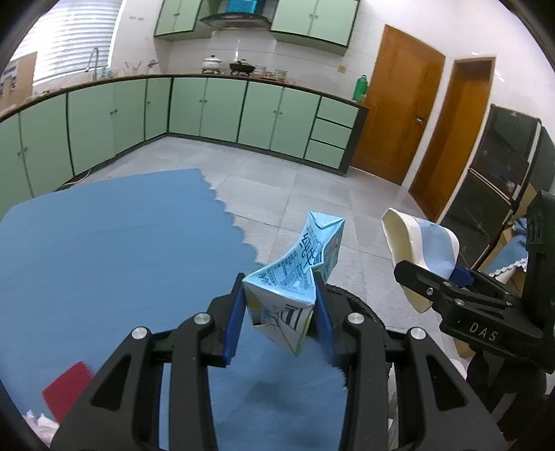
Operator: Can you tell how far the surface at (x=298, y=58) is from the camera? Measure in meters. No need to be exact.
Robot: 1.9 m
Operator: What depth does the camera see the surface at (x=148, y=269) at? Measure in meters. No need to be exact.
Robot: 0.2 m
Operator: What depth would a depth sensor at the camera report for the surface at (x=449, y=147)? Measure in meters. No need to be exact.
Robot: 1.8 m
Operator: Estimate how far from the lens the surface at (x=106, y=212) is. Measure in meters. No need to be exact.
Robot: 0.3 m
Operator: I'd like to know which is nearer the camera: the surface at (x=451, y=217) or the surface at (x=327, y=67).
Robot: the surface at (x=451, y=217)
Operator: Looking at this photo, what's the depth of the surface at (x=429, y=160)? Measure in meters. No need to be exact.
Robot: 2.1 m
